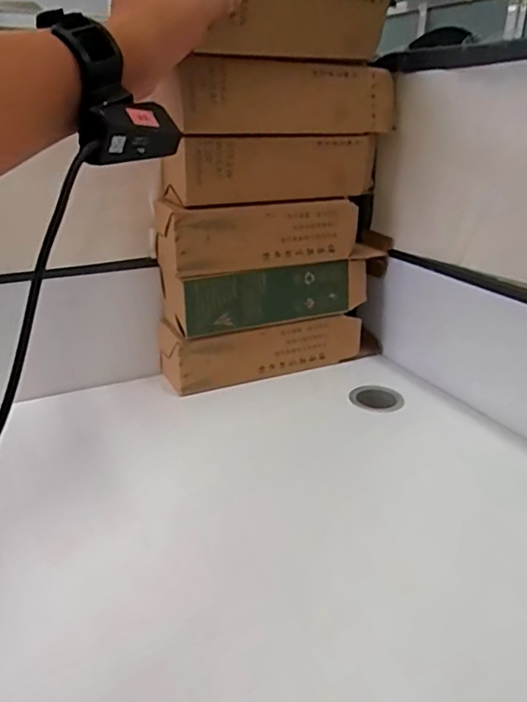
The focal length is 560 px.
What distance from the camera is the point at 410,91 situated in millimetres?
606

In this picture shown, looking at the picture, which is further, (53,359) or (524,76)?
(53,359)

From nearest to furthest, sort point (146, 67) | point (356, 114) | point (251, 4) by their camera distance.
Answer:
1. point (146, 67)
2. point (251, 4)
3. point (356, 114)

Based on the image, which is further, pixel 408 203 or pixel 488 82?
pixel 408 203

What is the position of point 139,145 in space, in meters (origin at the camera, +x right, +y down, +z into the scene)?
(-0.079, -0.131, 0.360)

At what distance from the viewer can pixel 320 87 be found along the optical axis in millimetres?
558

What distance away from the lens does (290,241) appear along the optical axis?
609 millimetres

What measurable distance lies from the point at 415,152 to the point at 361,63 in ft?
0.372

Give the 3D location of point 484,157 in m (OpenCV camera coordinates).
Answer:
(0.214, -0.187, 0.544)

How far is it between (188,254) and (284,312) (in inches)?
5.19

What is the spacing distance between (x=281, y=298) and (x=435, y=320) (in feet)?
0.716

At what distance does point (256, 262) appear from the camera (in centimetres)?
59.8

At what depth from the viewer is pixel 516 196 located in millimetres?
524

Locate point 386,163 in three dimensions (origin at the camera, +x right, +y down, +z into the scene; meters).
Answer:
(0.146, -0.223, 0.670)

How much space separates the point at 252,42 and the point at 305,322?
29.1cm

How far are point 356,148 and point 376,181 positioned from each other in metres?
0.085

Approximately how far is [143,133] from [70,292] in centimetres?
27.3

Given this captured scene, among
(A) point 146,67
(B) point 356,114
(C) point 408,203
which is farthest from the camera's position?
(C) point 408,203

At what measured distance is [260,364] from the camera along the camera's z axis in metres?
0.649

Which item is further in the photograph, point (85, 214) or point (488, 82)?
point (85, 214)

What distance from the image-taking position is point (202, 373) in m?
0.618

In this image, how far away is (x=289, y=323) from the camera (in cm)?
64.3

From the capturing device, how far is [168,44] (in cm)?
39.7
